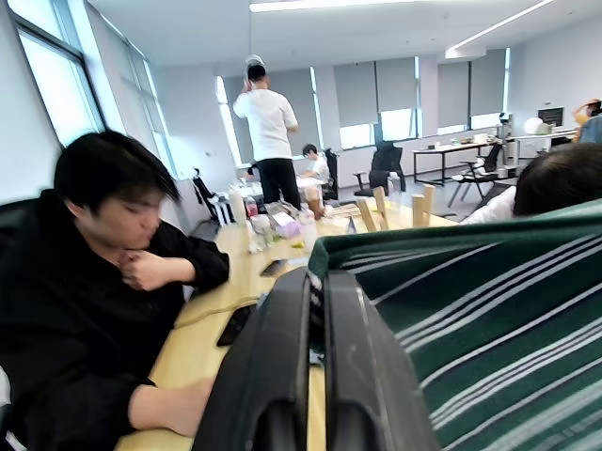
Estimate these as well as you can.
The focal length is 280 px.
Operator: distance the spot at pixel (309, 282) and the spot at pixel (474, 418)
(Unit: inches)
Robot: 5.1
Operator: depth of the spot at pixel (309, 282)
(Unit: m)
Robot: 0.088
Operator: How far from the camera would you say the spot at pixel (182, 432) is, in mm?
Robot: 446
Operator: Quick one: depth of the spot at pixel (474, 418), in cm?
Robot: 14.7
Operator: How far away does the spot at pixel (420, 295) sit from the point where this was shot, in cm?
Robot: 12.4
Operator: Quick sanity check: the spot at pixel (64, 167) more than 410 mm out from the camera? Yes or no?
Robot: yes
